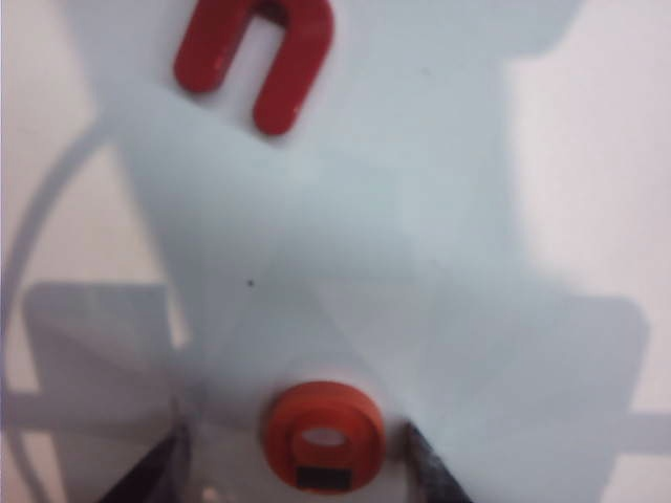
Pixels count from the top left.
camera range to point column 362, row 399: 0.09 m
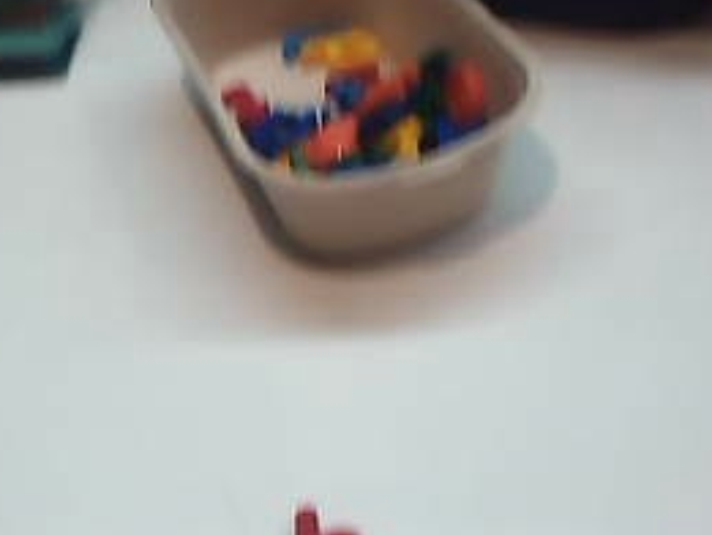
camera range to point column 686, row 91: 0.51 m
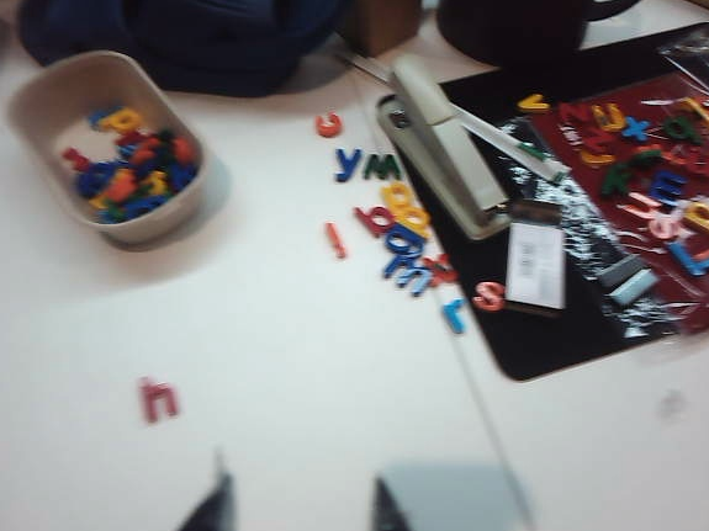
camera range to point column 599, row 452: 0.36 m
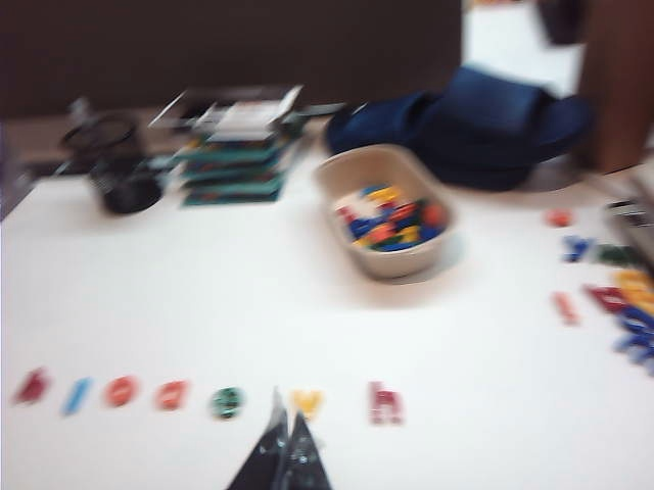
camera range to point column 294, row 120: 0.67 m
